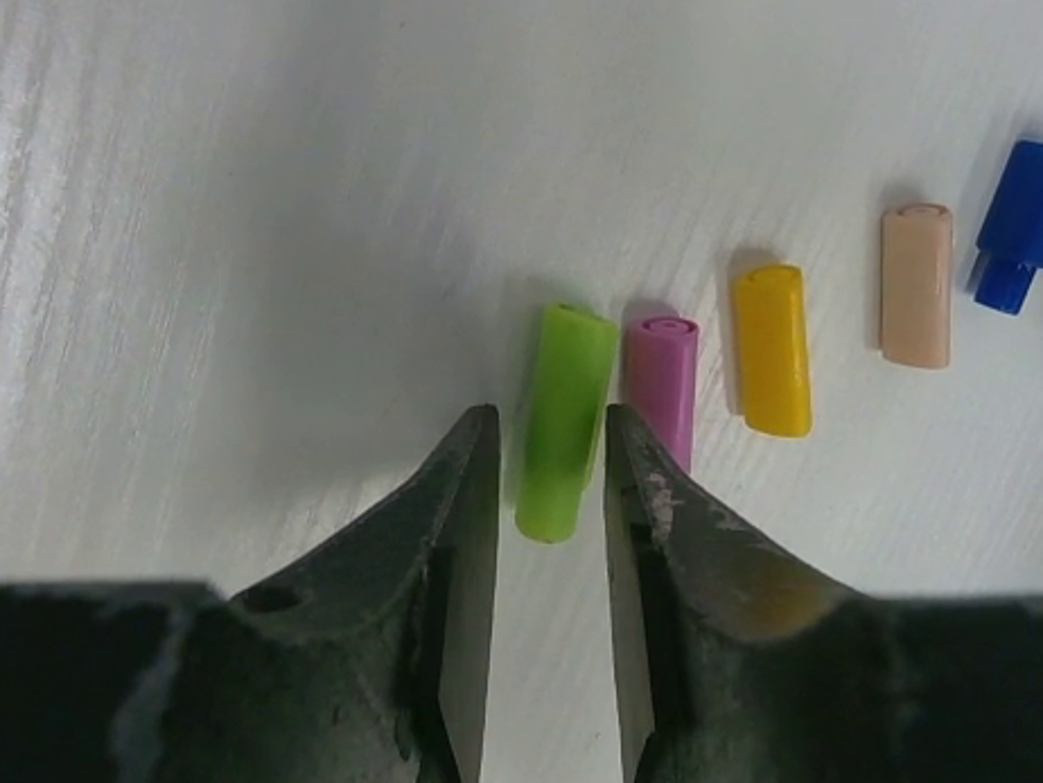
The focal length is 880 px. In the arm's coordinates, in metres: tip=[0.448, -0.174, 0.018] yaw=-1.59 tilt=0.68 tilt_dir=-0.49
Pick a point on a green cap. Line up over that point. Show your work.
Green cap: pixel (561, 420)
Spot straight below the gripper: (548, 423)
Error right in the picture ~ 0.001 m
Error up in the picture ~ 0.002 m
Picture right, in the arm's axes = (cos(yaw), sin(yaw)) = (cos(-1.59), sin(-1.59)) = (-0.019, -1.000)
Picture up, in the arm's axes = (-sin(yaw), cos(yaw)) = (1.000, -0.019)
Move = error right * picture right + error up * picture up = 0.001 * (-0.019, -1.000) + 0.002 * (1.000, -0.019) = (0.002, -0.001) m
New position = tip + move = (0.448, -0.174) + (0.002, -0.001) = (0.450, -0.175) m
Length of the move = sqrt(0.002**2 + (-0.001)**2) = 0.002 m
Lined up before the move (within 0.02 m)? 0.002 < 0.02, so yes
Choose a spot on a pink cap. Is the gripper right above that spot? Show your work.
Pink cap: pixel (658, 386)
Spot straight below the gripper: (548, 423)
Error right in the picture ~ 0.019 m
Error up in the picture ~ 0.005 m
Picture right, in the arm's axes = (cos(yaw), sin(yaw)) = (cos(-1.59), sin(-1.59)) = (-0.019, -1.000)
Picture up, in the arm's axes = (-sin(yaw), cos(yaw)) = (1.000, -0.019)
Move = error right * picture right + error up * picture up = 0.019 * (-0.019, -1.000) + 0.005 * (1.000, -0.019) = (0.005, -0.019) m
New position = tip + move = (0.448, -0.174) + (0.005, -0.019) = (0.453, -0.193) m
Length of the move = sqrt(0.005**2 + (-0.019)**2) = 0.01965 m
Lined up (within 0.02 m)? 0.01965 < 0.02, so yes
